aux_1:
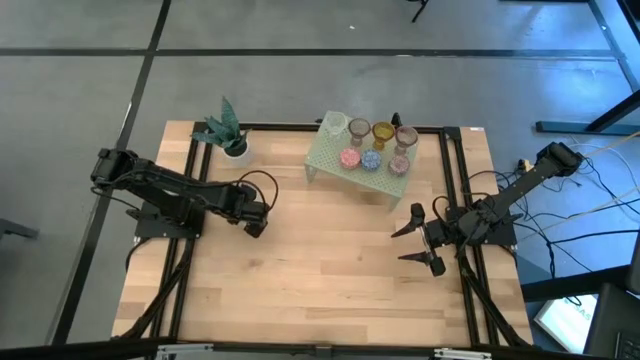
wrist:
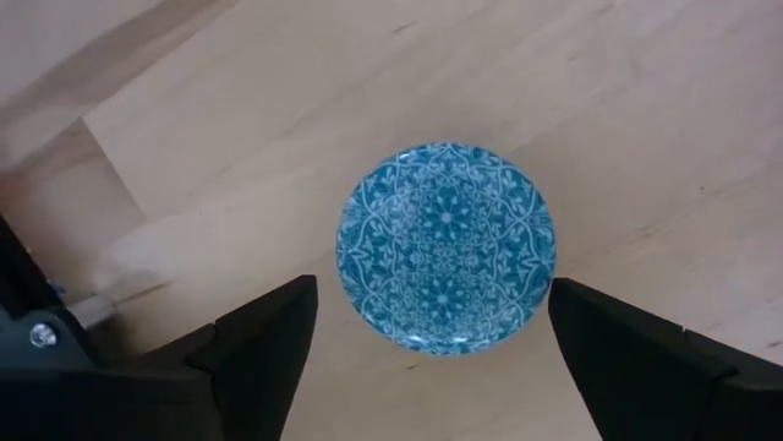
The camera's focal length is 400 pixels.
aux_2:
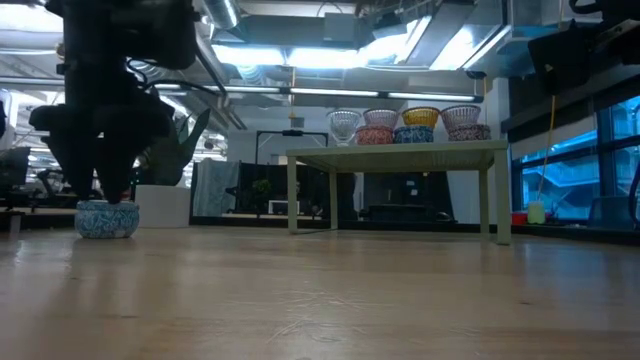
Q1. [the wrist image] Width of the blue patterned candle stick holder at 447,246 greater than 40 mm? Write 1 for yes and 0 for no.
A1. 1

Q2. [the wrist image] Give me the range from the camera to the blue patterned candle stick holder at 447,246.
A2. The estimated depth of the blue patterned candle stick holder at 447,246 from the camera is 111 mm.

